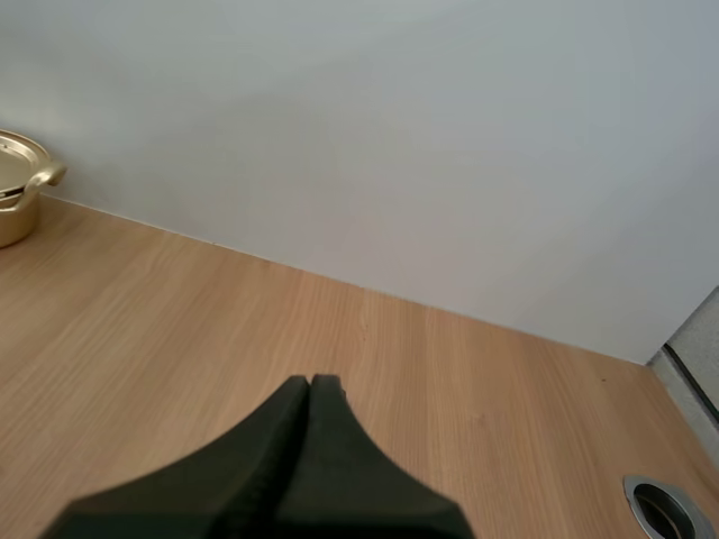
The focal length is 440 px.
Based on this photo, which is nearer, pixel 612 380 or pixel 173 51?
pixel 173 51

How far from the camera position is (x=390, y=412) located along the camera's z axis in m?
0.416

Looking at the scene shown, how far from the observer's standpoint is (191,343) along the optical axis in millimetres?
419

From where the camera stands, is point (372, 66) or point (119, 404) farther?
point (372, 66)

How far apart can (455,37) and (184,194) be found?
0.348 meters

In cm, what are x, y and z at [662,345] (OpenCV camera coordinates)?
(40.2, 9.6, 57.7)

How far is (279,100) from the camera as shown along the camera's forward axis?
1.477 ft

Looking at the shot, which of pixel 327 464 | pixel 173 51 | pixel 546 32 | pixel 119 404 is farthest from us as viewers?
pixel 173 51

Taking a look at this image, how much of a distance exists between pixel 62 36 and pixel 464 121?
419mm

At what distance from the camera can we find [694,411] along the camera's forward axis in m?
0.516

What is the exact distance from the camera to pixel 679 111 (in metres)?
0.419

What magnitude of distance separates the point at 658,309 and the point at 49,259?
2.340 ft

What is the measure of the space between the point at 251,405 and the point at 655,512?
39.1 cm

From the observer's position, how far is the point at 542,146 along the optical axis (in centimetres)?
44.8

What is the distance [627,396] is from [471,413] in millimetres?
232

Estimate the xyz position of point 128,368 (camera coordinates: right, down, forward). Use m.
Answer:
(-0.204, 0.083, 0.378)

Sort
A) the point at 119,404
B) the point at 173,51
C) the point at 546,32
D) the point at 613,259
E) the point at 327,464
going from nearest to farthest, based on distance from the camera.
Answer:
the point at 327,464
the point at 119,404
the point at 546,32
the point at 173,51
the point at 613,259

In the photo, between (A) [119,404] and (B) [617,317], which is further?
(B) [617,317]

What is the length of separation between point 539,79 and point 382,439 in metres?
0.370

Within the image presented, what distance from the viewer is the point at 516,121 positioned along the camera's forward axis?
438 mm

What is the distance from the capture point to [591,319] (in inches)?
22.10

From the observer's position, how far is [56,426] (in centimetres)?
32.3

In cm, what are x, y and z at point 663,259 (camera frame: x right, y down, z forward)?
(35.4, -1.6, 50.6)
